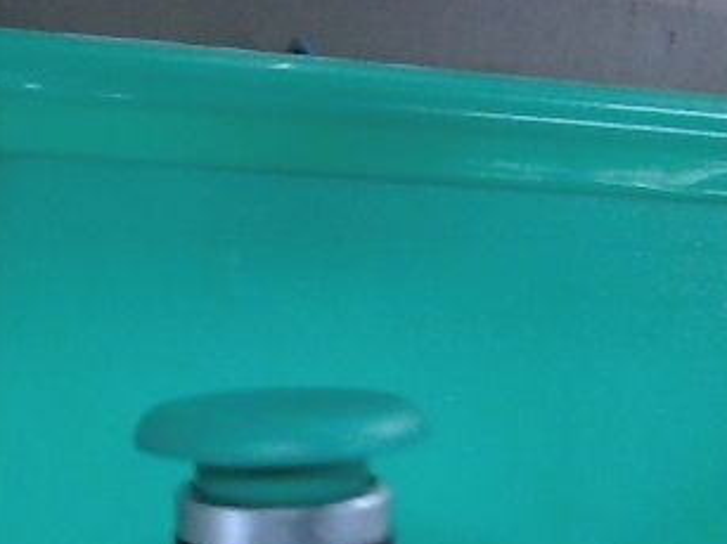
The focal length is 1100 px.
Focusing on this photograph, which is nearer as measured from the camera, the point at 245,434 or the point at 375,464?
the point at 245,434

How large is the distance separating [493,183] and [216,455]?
0.14m

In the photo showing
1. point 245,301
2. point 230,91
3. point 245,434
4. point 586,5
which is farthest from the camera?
point 586,5

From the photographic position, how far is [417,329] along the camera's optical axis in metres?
0.26

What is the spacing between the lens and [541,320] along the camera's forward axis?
0.897 ft

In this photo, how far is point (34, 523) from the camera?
9.25 inches

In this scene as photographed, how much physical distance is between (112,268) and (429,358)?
78 millimetres

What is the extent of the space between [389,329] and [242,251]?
0.04 metres

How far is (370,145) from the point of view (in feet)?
0.81

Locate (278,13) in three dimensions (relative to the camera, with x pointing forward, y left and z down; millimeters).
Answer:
(252, 19, -58)

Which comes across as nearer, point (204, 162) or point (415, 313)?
point (204, 162)

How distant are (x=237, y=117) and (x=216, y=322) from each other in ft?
0.15

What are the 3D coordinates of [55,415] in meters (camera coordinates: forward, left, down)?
(0.236, 0.068, 0.031)

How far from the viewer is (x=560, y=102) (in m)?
0.25

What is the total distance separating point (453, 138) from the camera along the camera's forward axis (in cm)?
24.9

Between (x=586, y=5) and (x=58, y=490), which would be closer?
(x=58, y=490)

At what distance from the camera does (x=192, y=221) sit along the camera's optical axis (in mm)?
245

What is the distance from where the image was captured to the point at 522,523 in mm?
273

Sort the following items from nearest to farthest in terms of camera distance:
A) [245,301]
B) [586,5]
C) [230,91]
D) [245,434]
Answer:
1. [245,434]
2. [230,91]
3. [245,301]
4. [586,5]

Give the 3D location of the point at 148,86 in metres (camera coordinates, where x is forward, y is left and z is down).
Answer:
(0.221, 0.043, -0.037)

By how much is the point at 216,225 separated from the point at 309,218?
2.2 centimetres

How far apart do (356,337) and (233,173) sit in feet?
0.16

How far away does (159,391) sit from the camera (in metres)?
0.24
